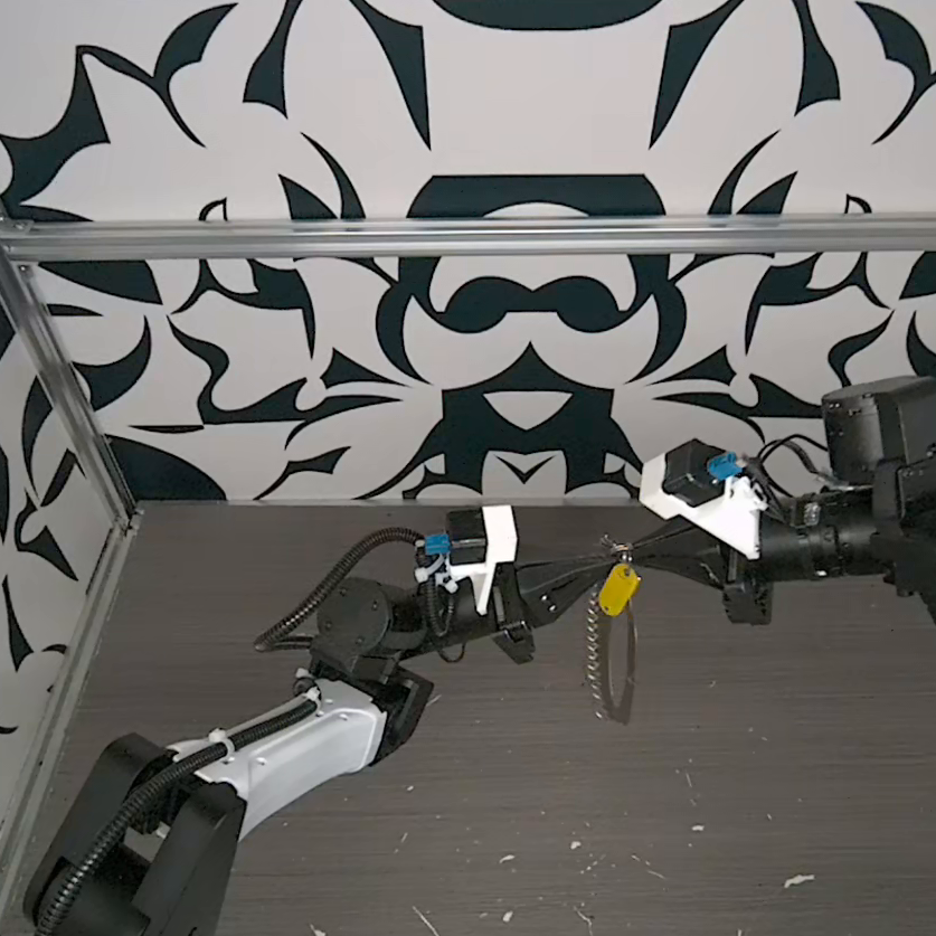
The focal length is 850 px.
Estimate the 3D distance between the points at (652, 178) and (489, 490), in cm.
48.6
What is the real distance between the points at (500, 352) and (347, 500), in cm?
33.2
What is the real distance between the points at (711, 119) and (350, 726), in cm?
71.6
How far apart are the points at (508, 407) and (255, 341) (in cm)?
33.8
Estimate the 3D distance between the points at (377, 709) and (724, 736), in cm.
52.0
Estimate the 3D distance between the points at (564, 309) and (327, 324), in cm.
29.4
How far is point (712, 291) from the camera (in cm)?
102.6
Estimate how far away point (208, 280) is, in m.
0.995
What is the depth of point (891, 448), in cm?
50.0
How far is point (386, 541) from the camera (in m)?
0.577
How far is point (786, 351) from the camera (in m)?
1.092
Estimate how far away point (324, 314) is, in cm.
104.1
